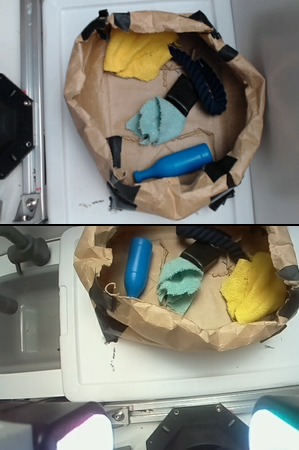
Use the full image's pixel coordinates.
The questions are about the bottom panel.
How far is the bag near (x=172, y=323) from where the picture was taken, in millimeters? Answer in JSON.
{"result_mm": 179}

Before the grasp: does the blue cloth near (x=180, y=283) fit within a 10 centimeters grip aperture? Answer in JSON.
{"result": true}

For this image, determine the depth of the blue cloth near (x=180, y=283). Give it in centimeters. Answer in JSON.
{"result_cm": 26.6}

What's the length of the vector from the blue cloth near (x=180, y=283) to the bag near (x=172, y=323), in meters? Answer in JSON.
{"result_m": 0.110}

